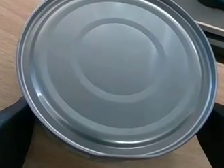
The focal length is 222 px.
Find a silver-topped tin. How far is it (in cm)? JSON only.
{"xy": [116, 68], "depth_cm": 9.4}
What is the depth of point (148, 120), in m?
0.086
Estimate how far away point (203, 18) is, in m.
1.563
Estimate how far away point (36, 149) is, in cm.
10.2
